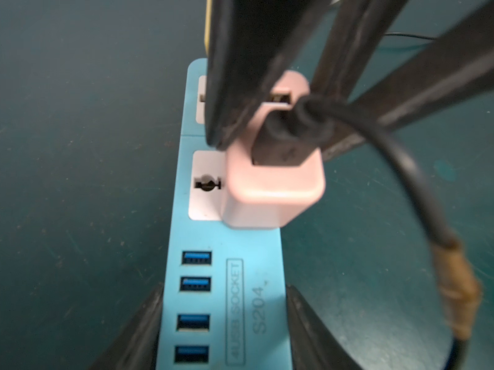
Question: What left/right and up/down correction puts the pink plug block @ (268, 193) dead ahead of the jaws? No need to be exact.
Answer: right by 1 centimetre; up by 6 centimetres

Question: From the tips of the fingers, how far is it to the light-blue power strip @ (241, 337)? No need to be exact.
Answer: 2 centimetres

